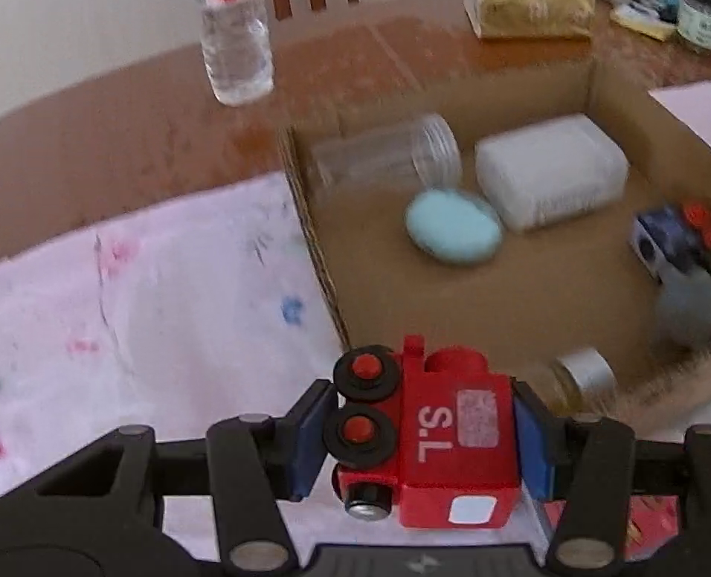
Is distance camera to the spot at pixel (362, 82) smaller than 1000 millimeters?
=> yes
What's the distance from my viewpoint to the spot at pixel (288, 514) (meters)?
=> 0.260 meters
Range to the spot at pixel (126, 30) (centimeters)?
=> 112.6 centimeters
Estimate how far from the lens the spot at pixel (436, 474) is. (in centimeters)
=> 12.3 centimeters
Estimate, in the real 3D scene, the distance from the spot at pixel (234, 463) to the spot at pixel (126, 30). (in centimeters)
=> 132.5 centimeters
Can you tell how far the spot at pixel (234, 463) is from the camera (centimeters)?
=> 8.8 centimeters
